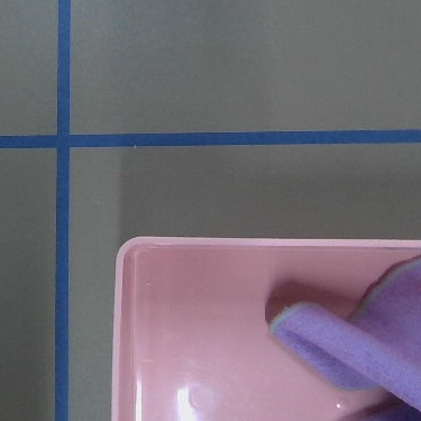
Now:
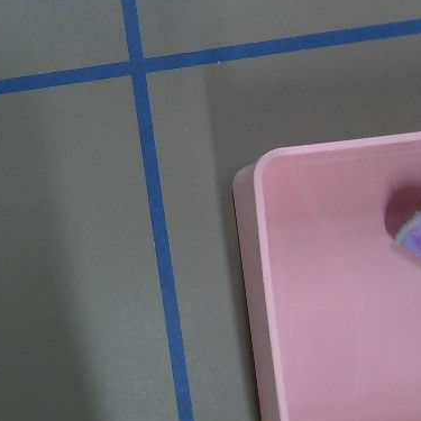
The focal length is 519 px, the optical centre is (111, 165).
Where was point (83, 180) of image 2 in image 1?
[0, 235]
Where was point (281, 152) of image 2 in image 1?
[146, 240]
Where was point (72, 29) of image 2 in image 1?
[10, 101]
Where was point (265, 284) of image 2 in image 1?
[114, 356]
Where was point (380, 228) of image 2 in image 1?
[260, 316]
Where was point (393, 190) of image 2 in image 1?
[277, 283]
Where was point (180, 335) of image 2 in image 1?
[66, 390]
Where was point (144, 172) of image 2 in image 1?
[55, 235]
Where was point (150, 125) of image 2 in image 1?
[67, 194]
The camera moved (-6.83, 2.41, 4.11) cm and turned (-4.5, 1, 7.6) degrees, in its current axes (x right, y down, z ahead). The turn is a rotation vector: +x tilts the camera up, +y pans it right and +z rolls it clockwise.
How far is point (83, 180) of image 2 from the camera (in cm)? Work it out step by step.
Same point in image 1: (0, 235)
Lens distortion: small
Without the rotation = (0, 235) rotated by (4.5, -1, -7.6) degrees = (-1, 209)
Disparity in x = -1 − 83 = -84 px
Pixels from centre = -1 − 111 = -112 px
Depth = (focal length × move right − pixels from centre × move ahead) / disparity = (519 × (-6.83) − (-112) × 4.11) / (-84) = (-3544.77 − (-460.32)) / (-84) = -3084.45 / (-84) = 36.7 cm
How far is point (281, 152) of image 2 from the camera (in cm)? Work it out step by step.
Same point in image 1: (146, 240)
Lens distortion: small
Without the rotation = (146, 240) rotated by (4.5, -1, -7.6) degrees = (144, 194)
Disparity in x = 144 − 281 = -137 px
Pixels from centre = 144 − 111 = 33 px
Depth = (focal length × move right − pixels from centre × move ahead) / disparity = (519 × (-6.83) − 33 × 4.11) / (-137) = (-3544.77 − 135.63) / (-137) = -3680.4 / (-137) = 26.9 cm
